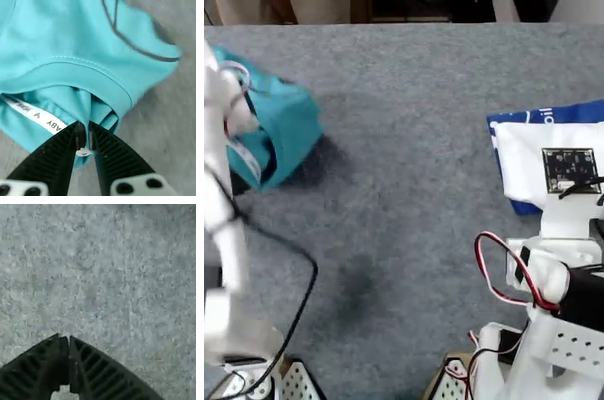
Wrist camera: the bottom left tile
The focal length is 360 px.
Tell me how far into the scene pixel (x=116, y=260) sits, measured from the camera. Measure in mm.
249
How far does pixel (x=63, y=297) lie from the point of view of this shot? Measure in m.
0.246
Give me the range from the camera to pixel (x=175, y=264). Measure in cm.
25.3
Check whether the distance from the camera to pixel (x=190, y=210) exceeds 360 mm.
no
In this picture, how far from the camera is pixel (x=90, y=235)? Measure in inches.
9.7
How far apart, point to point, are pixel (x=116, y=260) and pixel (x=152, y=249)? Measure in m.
0.026
